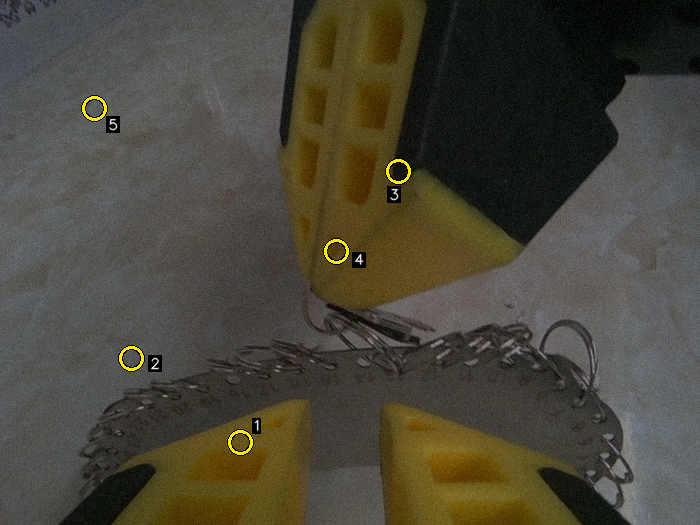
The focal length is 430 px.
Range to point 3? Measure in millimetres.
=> around 67 mm
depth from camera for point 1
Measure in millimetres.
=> around 73 mm
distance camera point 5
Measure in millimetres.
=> around 436 mm
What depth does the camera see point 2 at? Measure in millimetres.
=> around 249 mm
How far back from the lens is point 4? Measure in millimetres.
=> around 86 mm
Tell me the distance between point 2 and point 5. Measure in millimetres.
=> around 313 mm
